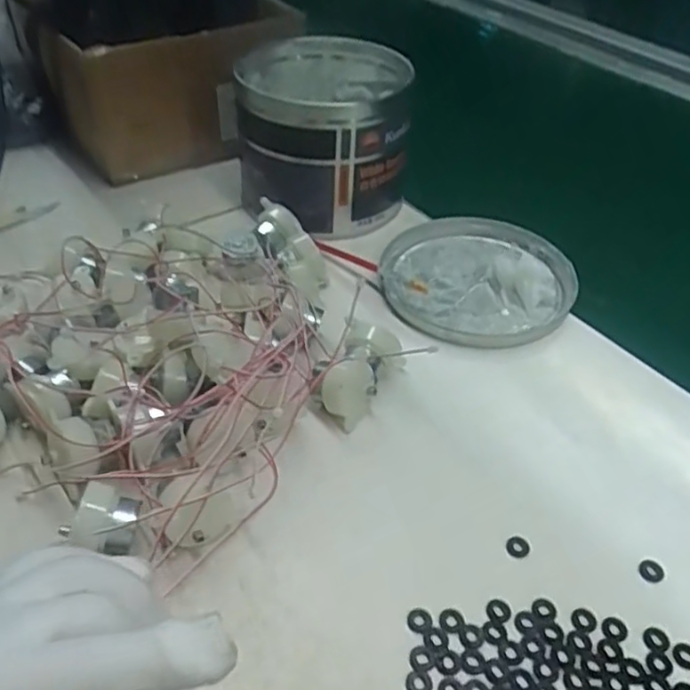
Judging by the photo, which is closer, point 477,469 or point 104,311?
point 477,469

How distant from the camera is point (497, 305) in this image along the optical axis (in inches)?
17.73

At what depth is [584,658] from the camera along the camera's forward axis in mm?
275

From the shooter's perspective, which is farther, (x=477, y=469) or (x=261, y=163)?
(x=261, y=163)

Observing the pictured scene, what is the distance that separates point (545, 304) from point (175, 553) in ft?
0.934

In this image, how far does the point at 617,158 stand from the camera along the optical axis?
2.614ft

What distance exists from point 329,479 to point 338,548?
4.0 centimetres

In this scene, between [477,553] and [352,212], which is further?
[352,212]

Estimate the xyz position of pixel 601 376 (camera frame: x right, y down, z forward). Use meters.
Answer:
(0.155, 0.019, 0.403)

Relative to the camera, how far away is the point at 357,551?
309 mm

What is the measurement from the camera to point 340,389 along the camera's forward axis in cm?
35.0

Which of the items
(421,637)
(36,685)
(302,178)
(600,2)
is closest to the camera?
(36,685)

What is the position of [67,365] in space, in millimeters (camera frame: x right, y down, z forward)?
(-147, 11, 351)

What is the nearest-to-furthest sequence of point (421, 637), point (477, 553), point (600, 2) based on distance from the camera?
1. point (421, 637)
2. point (477, 553)
3. point (600, 2)

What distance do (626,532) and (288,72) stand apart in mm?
422

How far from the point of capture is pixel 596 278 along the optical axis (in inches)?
35.54

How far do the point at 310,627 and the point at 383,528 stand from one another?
60mm

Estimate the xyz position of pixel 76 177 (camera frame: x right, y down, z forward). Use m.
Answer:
(-0.219, -0.137, 0.547)

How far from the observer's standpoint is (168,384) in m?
0.352

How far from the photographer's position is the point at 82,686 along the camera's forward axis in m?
0.202

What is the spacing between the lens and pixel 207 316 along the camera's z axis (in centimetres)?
34.9

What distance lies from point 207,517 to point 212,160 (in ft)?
1.270

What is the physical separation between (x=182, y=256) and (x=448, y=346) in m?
0.174
